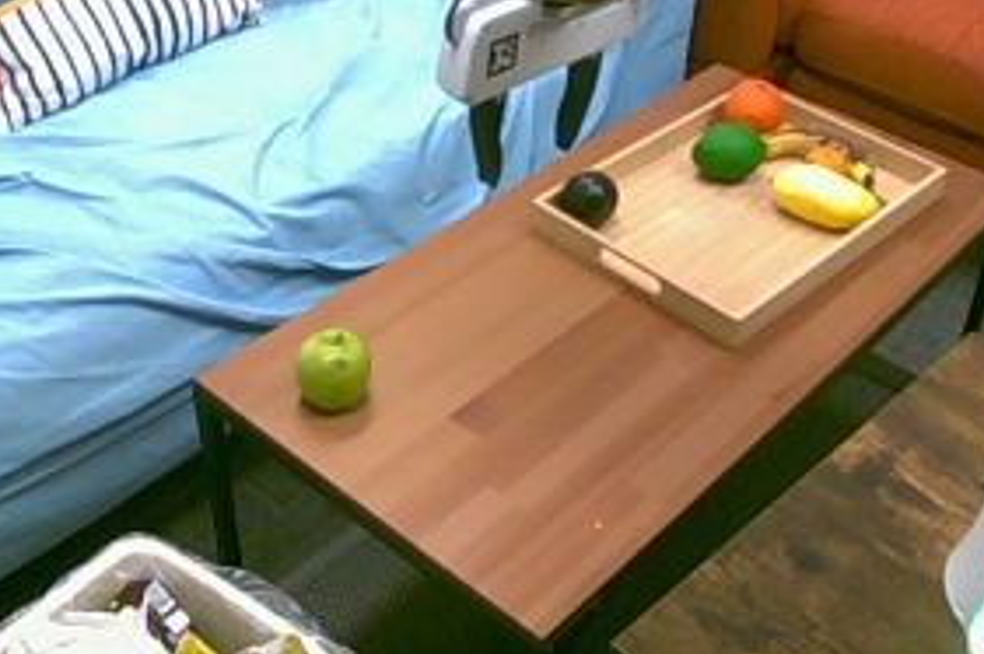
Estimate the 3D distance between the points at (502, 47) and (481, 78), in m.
0.028
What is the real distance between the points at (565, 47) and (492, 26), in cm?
9.5
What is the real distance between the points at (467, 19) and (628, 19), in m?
0.176
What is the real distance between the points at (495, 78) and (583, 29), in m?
0.095
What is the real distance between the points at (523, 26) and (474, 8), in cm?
4.9
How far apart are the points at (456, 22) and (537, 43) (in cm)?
8.2
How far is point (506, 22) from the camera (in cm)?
102.9
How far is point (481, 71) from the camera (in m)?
1.036
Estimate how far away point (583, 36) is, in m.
1.104
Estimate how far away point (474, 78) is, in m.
1.035
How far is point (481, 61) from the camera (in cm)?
103.0
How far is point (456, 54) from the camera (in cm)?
103.2
